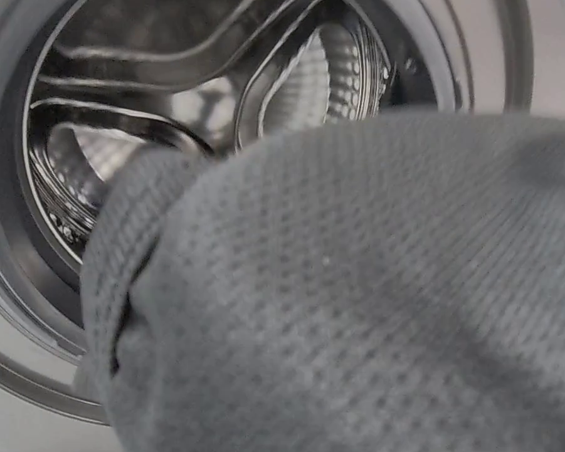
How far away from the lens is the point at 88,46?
0.356 m

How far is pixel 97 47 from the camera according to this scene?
35.9 centimetres

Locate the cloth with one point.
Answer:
(426, 365)

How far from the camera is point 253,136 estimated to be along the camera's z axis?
46.2 cm

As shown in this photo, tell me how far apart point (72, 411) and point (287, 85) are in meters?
0.453

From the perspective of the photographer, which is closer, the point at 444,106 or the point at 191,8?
the point at 444,106

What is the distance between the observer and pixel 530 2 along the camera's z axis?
0.156 meters

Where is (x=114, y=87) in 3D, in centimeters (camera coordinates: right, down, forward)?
(-21.4, -17.3, 38.4)

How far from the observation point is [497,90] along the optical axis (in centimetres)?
19.8

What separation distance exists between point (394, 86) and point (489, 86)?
0.234 ft

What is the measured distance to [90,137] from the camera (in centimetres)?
41.4

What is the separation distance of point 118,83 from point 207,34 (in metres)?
0.123

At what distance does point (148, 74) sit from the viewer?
15.18 inches

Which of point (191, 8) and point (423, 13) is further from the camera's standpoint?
point (191, 8)

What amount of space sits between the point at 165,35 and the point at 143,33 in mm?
27

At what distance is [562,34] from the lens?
0.174 metres

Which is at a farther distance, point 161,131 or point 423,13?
point 161,131

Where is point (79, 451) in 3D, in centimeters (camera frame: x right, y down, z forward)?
(-21.6, 21.6, 26.3)
